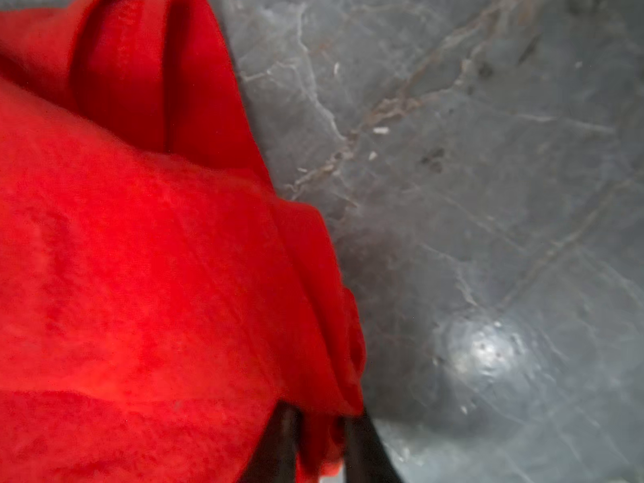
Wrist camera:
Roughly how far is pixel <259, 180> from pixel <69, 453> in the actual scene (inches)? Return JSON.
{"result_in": 4.4}

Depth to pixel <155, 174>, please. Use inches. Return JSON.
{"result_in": 2.8}

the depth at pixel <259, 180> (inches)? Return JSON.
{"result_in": 3.5}

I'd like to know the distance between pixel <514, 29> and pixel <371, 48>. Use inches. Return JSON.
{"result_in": 1.5}

